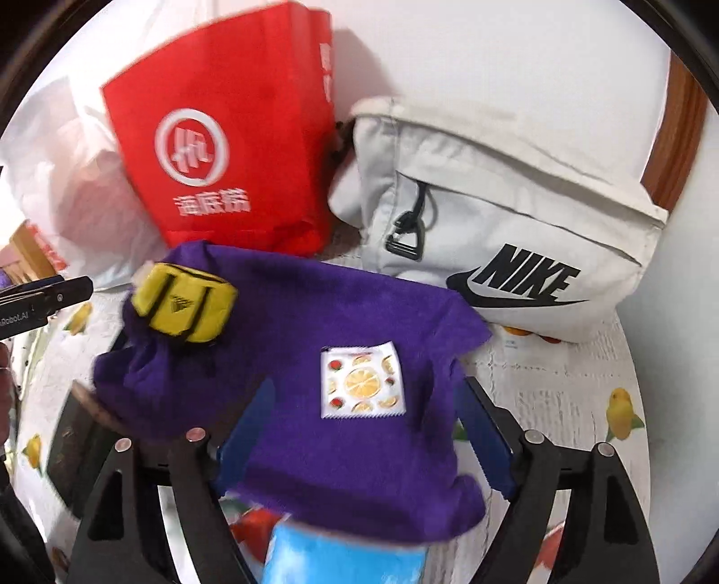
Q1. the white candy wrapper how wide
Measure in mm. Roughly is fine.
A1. 66

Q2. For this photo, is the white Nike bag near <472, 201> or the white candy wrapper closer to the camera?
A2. white Nike bag

